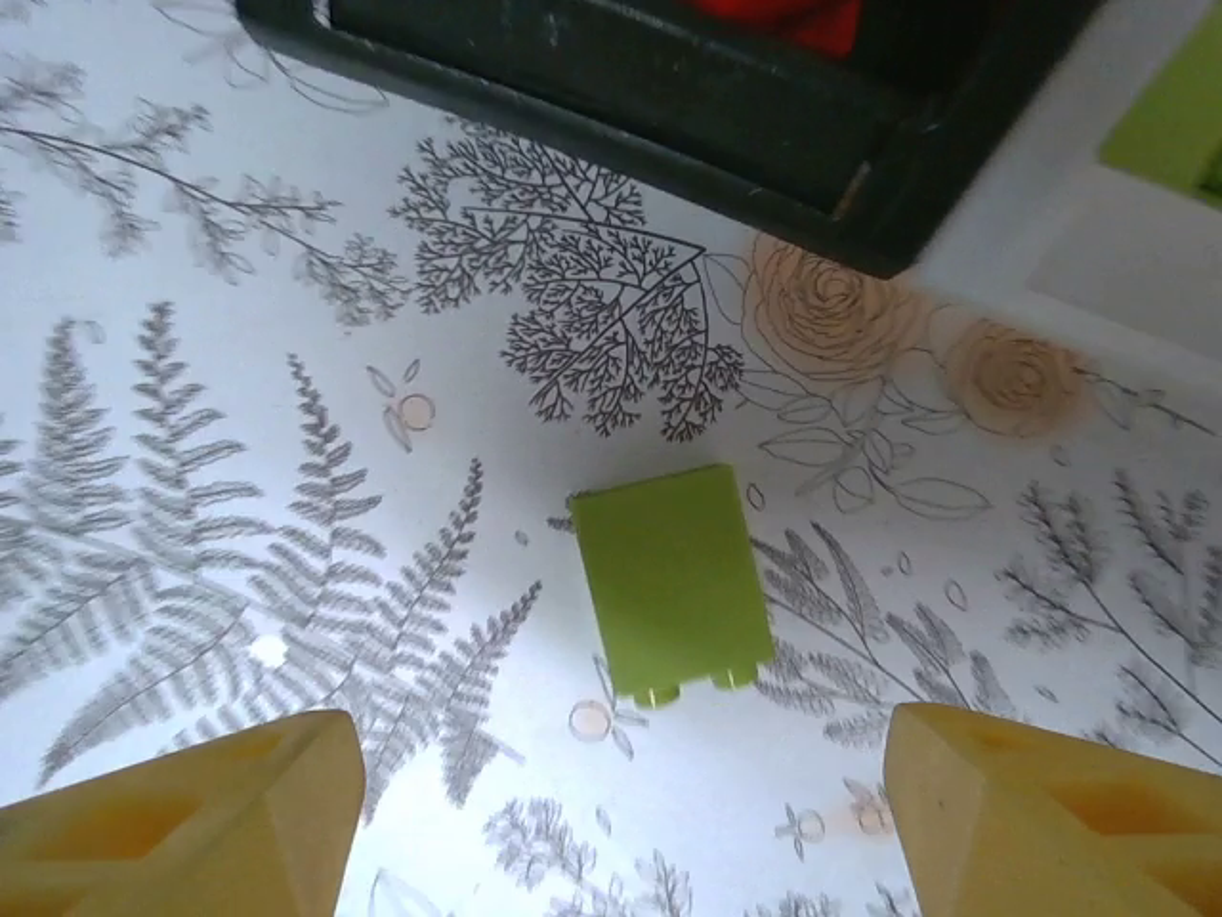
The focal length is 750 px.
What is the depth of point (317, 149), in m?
0.15
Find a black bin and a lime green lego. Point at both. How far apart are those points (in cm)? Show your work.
Black bin: pixel (629, 75), depth ≈ 11.5 cm
Lime green lego: pixel (669, 585), depth ≈ 14.0 cm
Gap in the image plane ≈ 8.3 cm
Depth gap = 14.0 - 11.5 = 2.5 cm
Distance = √(gap in the image plane² + depth gap²) = √(8.3² + 2.5²) = 8.7 cm
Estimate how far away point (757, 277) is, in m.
0.15
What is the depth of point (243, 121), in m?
0.15
